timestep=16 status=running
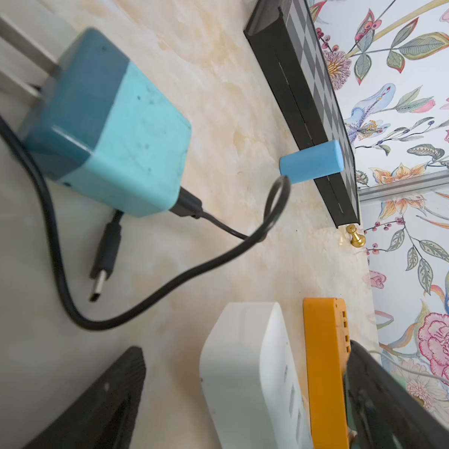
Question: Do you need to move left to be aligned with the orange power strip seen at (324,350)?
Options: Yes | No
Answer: No

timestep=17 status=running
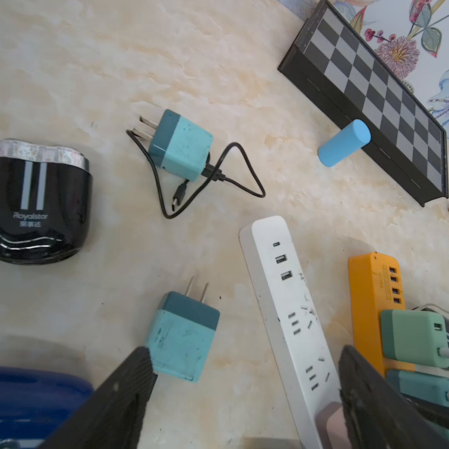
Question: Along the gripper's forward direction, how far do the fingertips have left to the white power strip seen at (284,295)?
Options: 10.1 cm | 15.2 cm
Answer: 10.1 cm

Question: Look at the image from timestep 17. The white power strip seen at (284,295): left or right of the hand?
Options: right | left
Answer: right

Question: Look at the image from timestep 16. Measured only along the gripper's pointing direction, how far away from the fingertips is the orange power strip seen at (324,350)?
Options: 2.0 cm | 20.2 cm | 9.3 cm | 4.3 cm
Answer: 9.3 cm

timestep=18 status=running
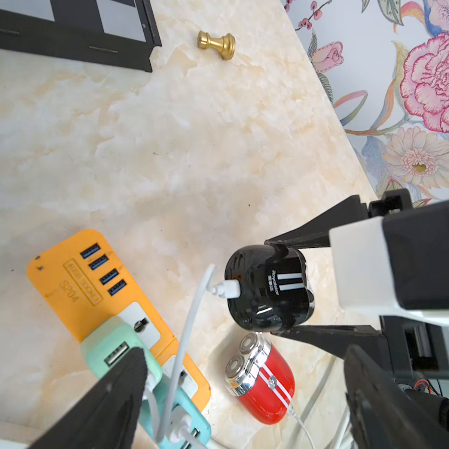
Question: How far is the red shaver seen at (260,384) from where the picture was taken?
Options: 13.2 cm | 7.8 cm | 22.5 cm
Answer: 22.5 cm

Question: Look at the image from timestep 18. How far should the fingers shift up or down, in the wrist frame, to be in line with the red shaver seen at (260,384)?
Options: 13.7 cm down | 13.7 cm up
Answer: 13.7 cm down

